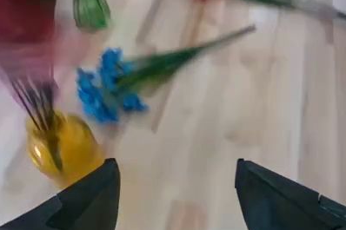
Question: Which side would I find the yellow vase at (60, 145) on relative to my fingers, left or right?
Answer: left

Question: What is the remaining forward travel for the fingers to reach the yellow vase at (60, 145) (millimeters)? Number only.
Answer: 143

